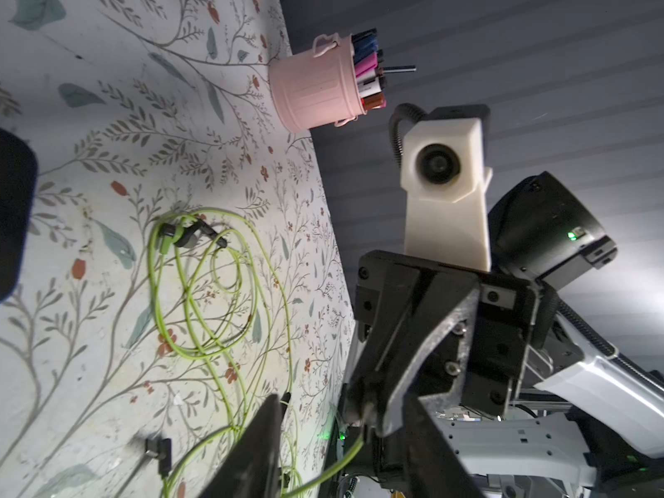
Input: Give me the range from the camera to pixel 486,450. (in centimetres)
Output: about 35.3 cm
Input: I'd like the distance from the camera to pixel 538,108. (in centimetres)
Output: about 47.0 cm
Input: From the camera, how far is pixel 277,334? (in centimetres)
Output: about 32.8 cm
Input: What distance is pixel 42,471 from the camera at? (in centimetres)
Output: about 12.7 cm
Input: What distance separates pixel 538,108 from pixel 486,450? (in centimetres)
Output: about 50.7 cm
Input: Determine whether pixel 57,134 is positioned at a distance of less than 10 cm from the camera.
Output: no
